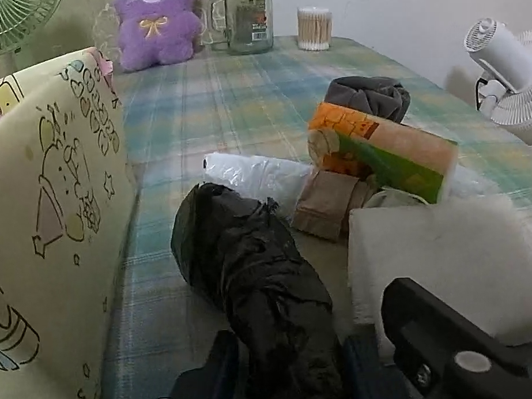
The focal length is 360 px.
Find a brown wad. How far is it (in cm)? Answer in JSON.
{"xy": [329, 204], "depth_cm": 17.2}
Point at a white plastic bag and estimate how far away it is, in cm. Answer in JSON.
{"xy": [260, 175], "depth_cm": 18.1}
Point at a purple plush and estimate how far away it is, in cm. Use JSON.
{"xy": [159, 11], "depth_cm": 42.5}
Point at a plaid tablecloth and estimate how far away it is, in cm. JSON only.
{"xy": [225, 106], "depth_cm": 31.8}
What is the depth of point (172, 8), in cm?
43.2
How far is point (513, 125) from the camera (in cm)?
56.9
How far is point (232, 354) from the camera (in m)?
0.10
